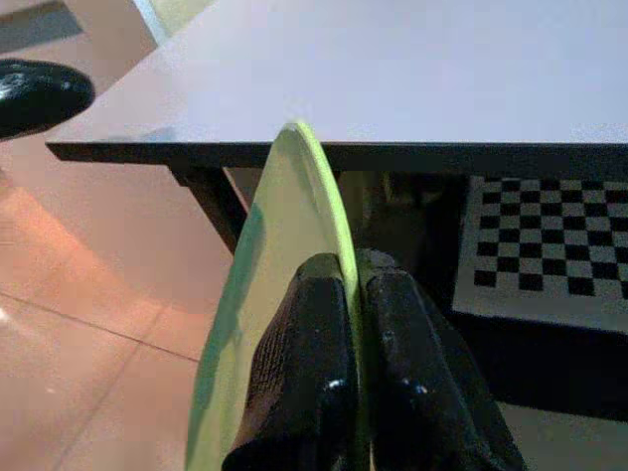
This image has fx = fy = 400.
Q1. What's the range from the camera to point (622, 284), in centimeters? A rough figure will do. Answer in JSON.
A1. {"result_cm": 46}

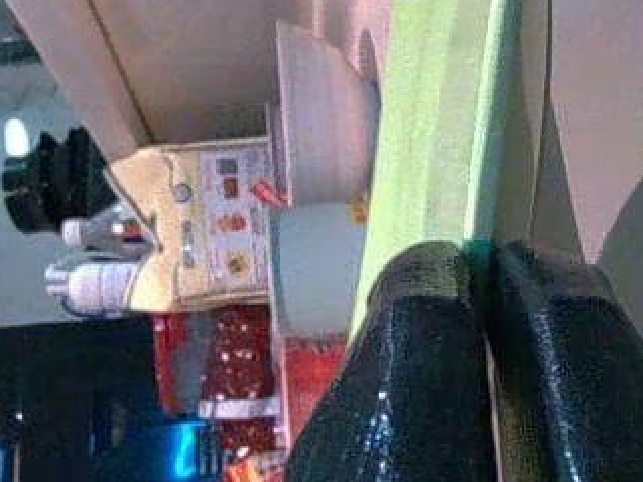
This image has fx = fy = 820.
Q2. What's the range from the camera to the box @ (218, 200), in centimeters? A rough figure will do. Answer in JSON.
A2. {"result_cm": 78}

